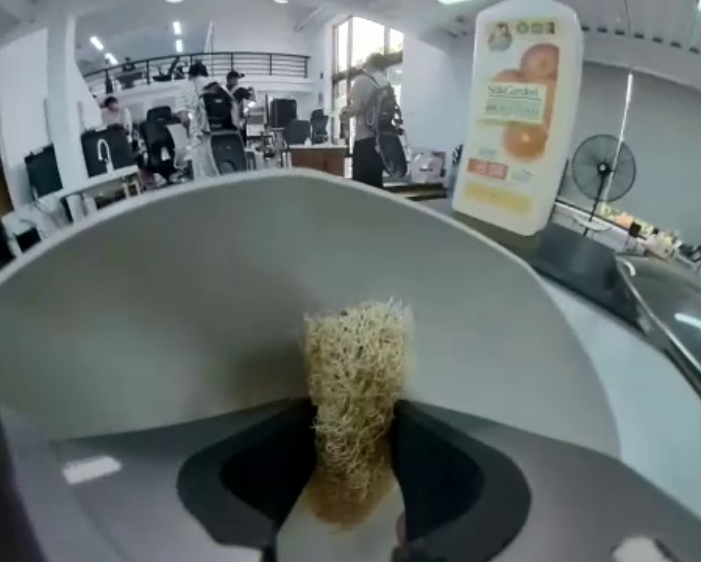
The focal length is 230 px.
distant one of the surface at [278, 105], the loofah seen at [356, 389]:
surface at [278, 105]
